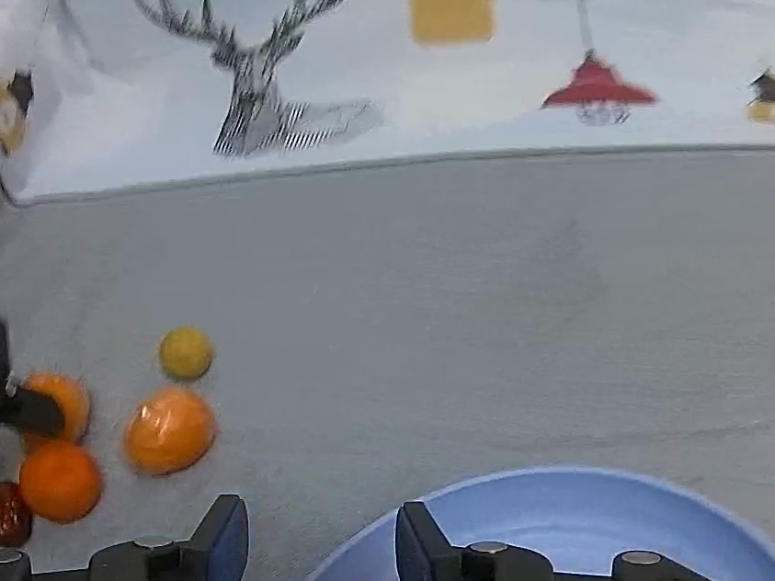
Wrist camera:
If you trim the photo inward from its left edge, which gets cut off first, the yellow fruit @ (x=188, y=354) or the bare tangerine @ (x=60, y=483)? The bare tangerine.
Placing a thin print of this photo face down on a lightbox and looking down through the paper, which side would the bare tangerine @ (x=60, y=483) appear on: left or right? Right.
